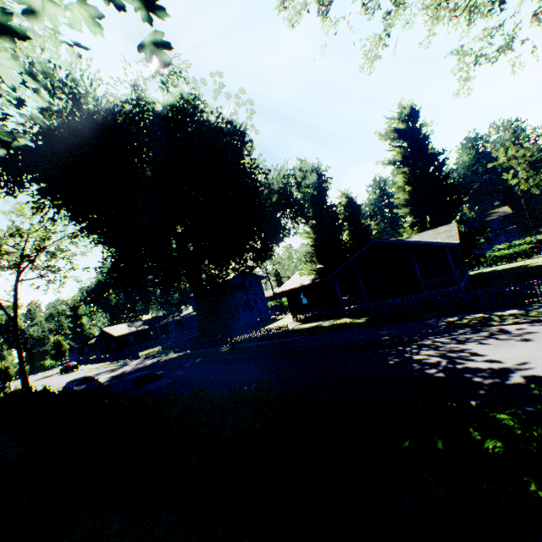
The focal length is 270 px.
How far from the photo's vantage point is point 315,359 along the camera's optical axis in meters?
15.4

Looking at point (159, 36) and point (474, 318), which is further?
point (474, 318)

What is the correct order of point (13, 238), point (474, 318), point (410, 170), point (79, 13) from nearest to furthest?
point (79, 13) < point (474, 318) < point (13, 238) < point (410, 170)

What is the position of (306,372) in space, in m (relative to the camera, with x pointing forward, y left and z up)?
(13.55, -1.80, -5.06)

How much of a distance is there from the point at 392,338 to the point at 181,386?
524 inches

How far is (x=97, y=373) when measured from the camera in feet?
120

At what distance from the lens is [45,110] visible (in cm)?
2006

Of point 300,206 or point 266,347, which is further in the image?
point 300,206

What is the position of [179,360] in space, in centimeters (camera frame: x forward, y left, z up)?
(2936, 995, -968)

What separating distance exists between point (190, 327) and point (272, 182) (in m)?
33.5

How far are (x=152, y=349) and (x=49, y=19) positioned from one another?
5835 centimetres

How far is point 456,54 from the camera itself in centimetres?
946

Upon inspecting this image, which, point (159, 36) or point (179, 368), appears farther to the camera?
point (179, 368)

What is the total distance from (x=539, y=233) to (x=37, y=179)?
105m

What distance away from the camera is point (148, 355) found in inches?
1725

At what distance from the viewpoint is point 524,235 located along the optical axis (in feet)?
255

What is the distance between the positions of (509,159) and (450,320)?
49.8 metres

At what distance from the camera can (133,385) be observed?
1514 cm

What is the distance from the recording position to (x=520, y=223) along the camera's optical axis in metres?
76.2

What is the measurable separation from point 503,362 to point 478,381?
5.32ft

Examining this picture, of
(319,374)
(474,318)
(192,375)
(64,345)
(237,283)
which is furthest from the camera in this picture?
(64,345)

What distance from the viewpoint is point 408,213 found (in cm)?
3812

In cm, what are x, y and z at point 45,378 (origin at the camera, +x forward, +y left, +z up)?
(5275, 4393, -2085)
